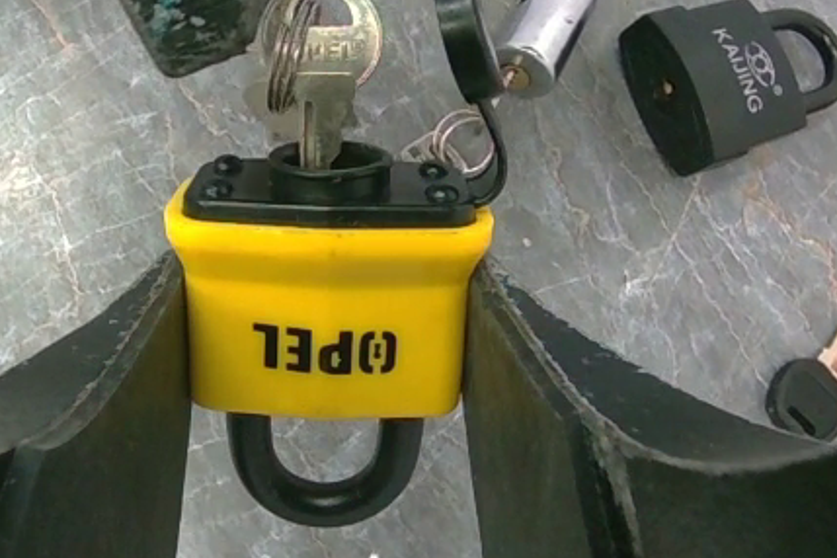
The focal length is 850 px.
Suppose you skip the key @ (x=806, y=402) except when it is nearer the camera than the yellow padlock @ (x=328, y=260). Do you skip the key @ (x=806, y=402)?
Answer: Yes
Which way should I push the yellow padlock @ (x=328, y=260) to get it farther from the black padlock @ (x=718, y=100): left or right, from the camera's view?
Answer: Left
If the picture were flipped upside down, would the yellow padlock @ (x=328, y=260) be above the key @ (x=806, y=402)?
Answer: No
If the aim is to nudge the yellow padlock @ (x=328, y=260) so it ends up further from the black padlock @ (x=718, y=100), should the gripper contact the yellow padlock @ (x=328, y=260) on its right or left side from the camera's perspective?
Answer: Right
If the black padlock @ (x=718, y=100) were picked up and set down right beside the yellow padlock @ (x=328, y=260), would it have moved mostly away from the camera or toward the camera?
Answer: Toward the camera
